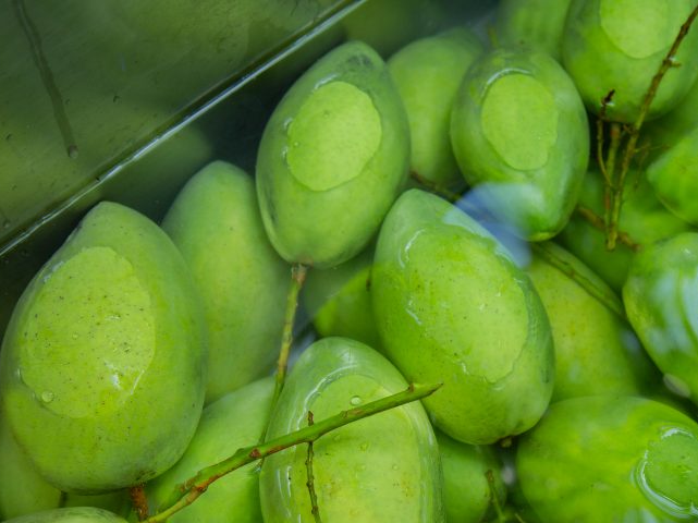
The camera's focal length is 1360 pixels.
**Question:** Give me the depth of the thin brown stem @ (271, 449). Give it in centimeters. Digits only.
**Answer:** 47.5

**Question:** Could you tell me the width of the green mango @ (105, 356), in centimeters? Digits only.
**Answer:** 7.6

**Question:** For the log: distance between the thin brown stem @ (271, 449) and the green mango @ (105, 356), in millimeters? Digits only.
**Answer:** 74

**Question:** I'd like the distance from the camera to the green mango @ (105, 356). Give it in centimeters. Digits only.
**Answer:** 49.3

